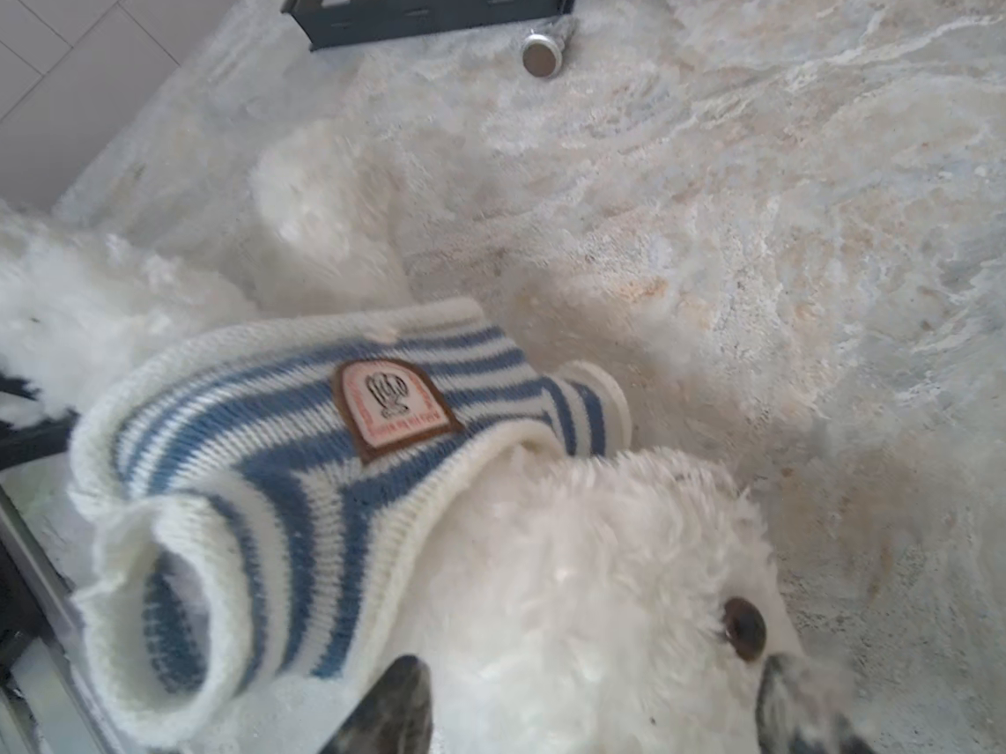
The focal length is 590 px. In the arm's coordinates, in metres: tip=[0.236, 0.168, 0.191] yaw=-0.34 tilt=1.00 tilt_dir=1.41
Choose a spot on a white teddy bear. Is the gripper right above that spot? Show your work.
White teddy bear: pixel (345, 492)
Going straight down, the gripper lands at: (641, 697)
Offset right in the image ≈ -0.068 m
Offset up in the image ≈ 0.044 m
Image right, in the arm's axes = (cos(yaw), sin(yaw)) = (cos(-0.34), sin(-0.34)) = (0.943, -0.333)
Image up, in the arm's axes = (-sin(yaw), cos(yaw)) = (0.333, 0.943)
Move = offset right × image right + offset up × image up = -0.068 × (0.943, -0.333) + 0.044 × (0.333, 0.943) = (-0.049, 0.064) m
New position = tip + move = (0.236, 0.168) + (-0.049, 0.064) = (0.187, 0.232) m
Distance to move = √((-0.049)² + 0.064²) = 0.081 m
Lined up (within 0.02 m)? 0.081 ≥ 0.02, so no
